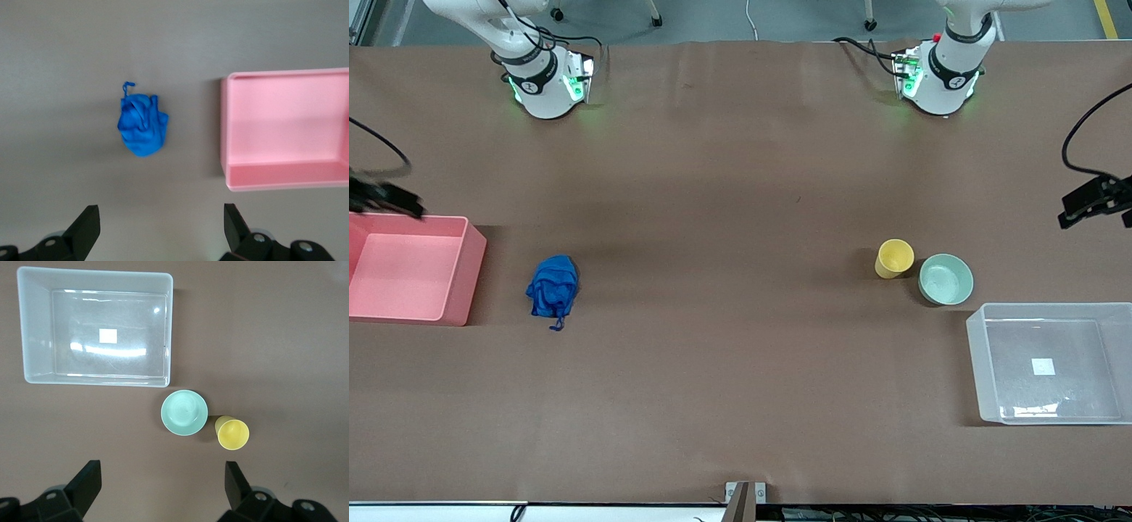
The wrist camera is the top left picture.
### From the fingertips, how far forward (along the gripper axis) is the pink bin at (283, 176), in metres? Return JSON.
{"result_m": 0.307}

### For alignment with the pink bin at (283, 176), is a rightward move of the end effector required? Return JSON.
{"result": true}

